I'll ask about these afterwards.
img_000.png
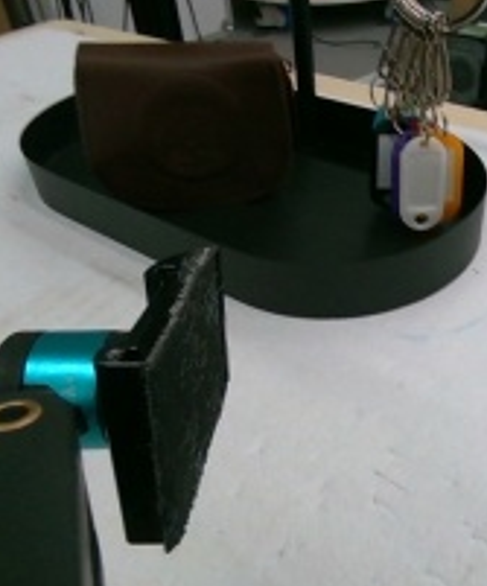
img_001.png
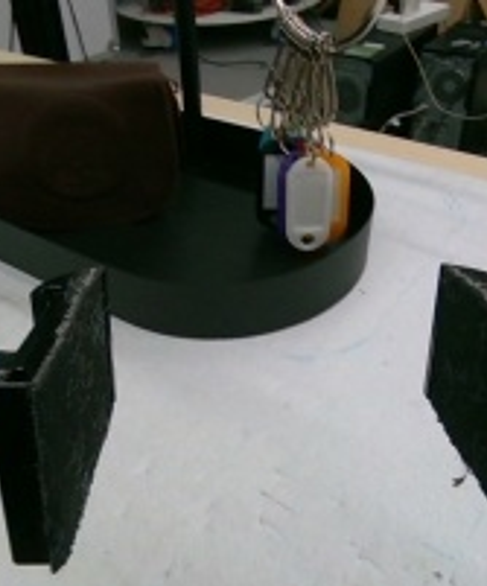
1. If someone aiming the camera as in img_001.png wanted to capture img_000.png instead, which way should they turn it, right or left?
left
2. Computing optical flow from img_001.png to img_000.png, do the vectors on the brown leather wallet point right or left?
right
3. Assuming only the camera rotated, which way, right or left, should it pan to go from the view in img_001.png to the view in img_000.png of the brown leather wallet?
left
